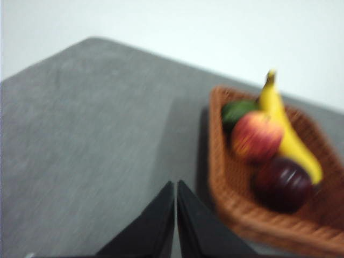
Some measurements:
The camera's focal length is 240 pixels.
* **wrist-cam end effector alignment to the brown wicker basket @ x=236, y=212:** Right by 0.05 m / down by 0.07 m.
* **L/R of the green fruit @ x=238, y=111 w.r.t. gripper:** Right.
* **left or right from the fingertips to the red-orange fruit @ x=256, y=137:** Right.
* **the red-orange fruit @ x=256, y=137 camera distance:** 0.33 m.
